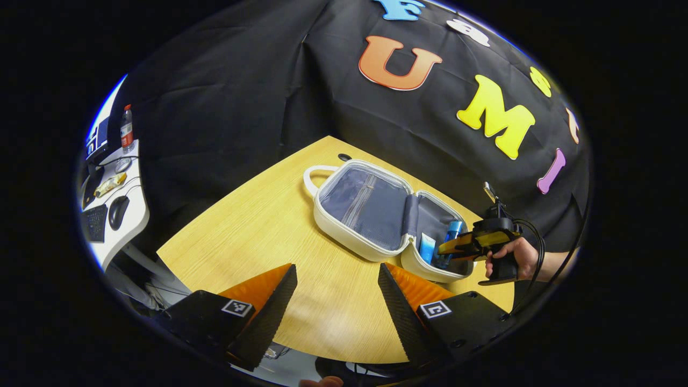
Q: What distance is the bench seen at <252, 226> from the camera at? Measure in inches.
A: 10.9
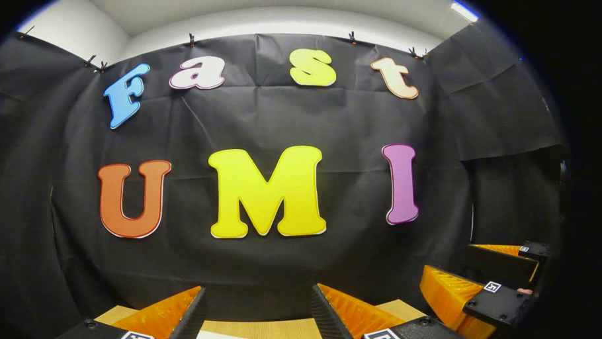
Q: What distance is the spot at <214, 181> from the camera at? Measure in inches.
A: 22.1
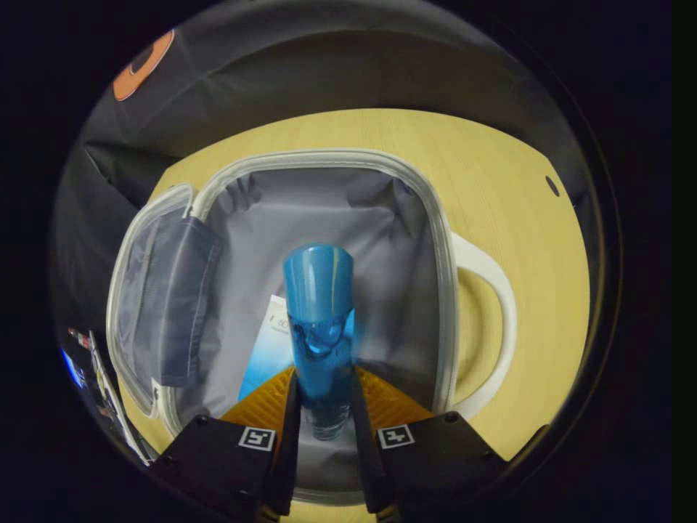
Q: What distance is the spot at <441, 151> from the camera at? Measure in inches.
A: 12.9
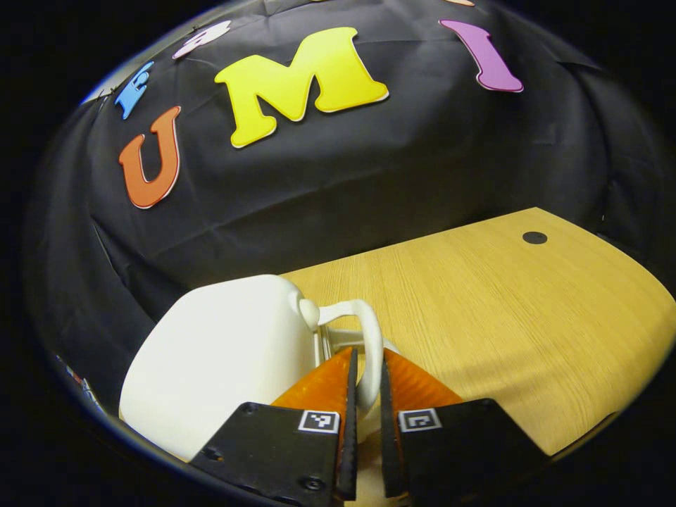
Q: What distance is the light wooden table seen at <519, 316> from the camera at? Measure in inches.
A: 7.8
